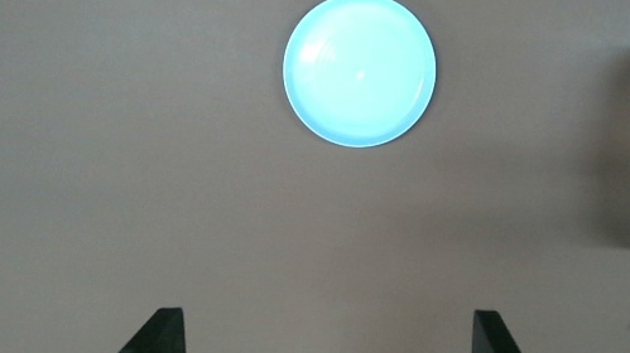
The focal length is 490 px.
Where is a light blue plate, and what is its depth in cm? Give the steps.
Location: (359, 53)
Edge pixels: (283, 69), (434, 69)
Size in the image = 434 - 283 = 151 px
Actual size ~ 18.8 cm
Depth = focal length * actual size / size in the image = 490 * 18.8 / 151 = 61.0 cm
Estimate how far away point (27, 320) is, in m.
0.677
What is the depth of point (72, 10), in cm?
61.9
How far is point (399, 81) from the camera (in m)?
0.613
